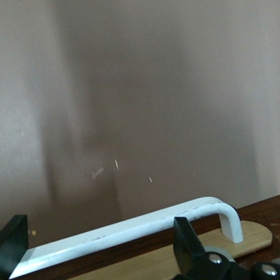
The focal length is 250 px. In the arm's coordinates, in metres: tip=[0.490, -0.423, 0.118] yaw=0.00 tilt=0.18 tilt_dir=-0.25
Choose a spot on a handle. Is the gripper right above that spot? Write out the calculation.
Handle: pixel (141, 229)
Spot straight below the gripper: (101, 223)
Gap right in the image ~ 0.024 m
Gap up in the image ~ -0.001 m
Image right, in the arm's axes = (cos(yaw), sin(yaw)) = (cos(0.00), sin(0.00)) = (1.000, 0.000)
Image up, in the arm's axes = (-sin(yaw), cos(yaw)) = (0.000, 1.000)
Move = gap right * image right + gap up * image up = 0.024 * (1.000, 0.000) + (-0.001) * (0.000, 1.000) = (0.024, -0.001) m
Target = tip + move = (0.490, -0.423) + (0.024, -0.001) = (0.514, -0.424) m
Distance to move = sqrt(0.024**2 + (-0.001)**2) = 0.024 m
Lined up (within 0.02 m)? 0.024 >= 0.02, so no
